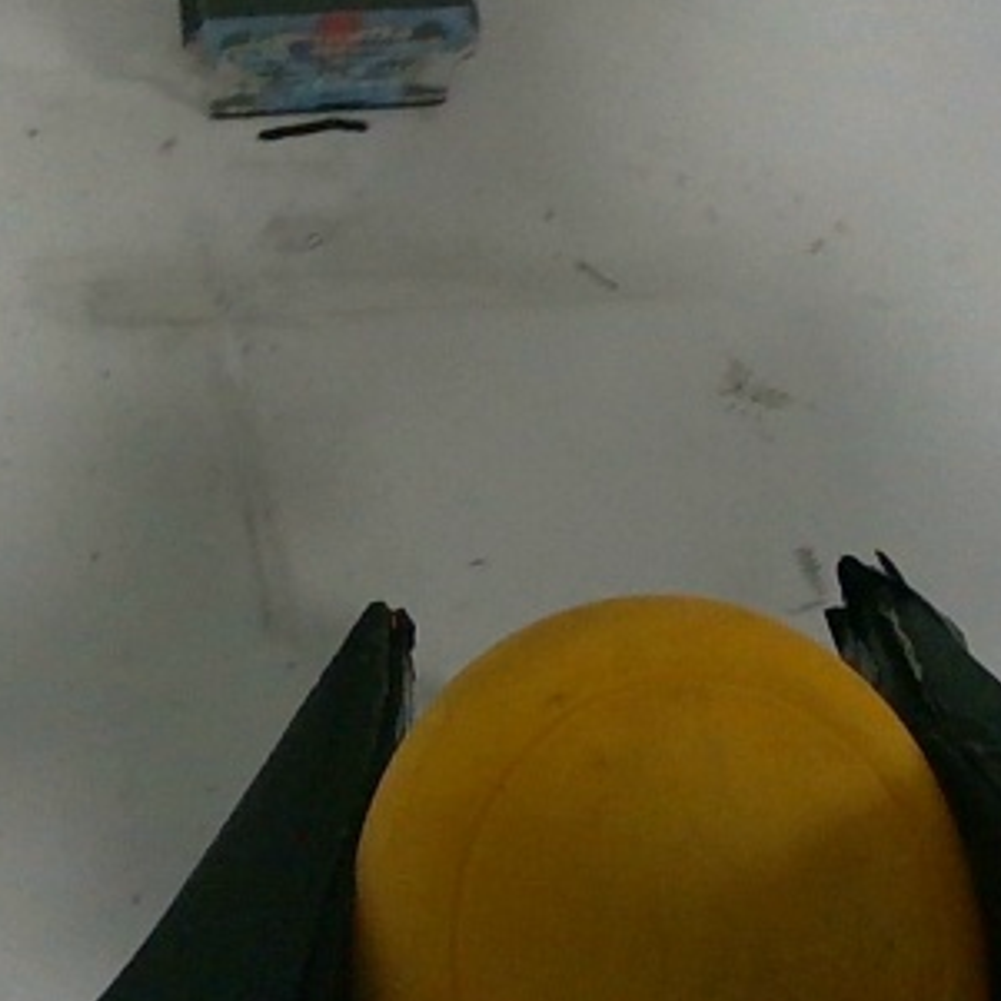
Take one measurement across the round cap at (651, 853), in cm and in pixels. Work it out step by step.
Real size ≈ 3.5 cm
Edges: (360, 853), (959, 853)
Apparent size = 959 - 360 = 599 px
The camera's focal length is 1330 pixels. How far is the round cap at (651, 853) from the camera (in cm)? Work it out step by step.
Depth = focal length * real size / apparent size = 1330 * 3.5 / 599 = 7.8 cm
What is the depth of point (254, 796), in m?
0.077
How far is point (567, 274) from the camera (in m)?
0.177
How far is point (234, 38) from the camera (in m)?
0.158
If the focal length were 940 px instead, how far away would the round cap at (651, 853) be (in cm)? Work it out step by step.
Depth = focal length * real size / apparent size = 940 * 3.5 / 599 = 5.5 cm
